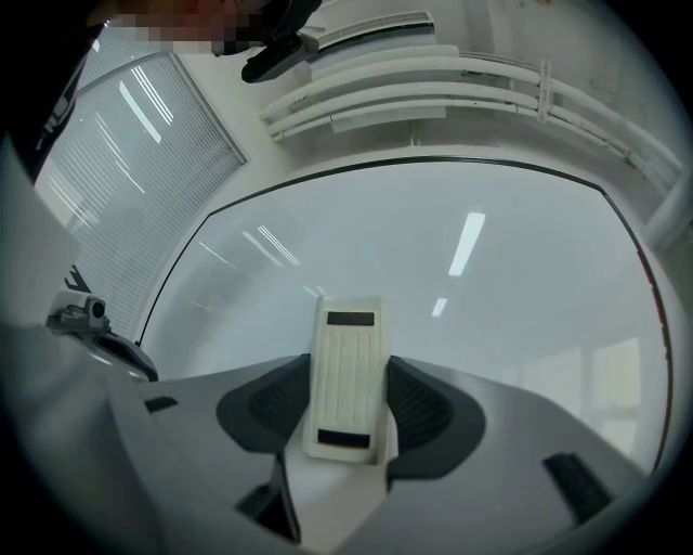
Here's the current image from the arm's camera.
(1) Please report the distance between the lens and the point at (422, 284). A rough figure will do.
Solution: 14 centimeters
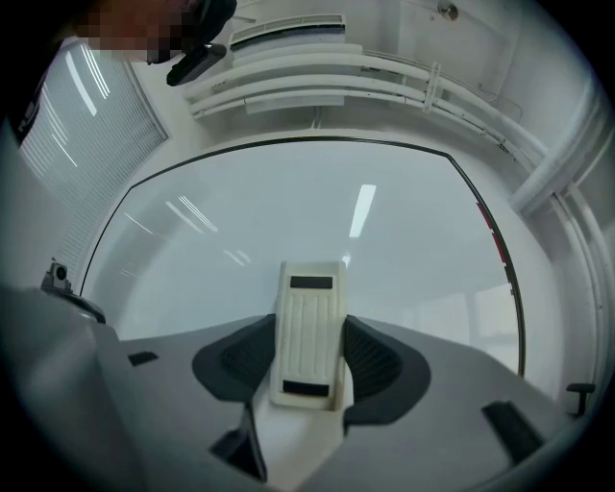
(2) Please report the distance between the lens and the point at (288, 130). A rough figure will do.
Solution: 106 centimeters
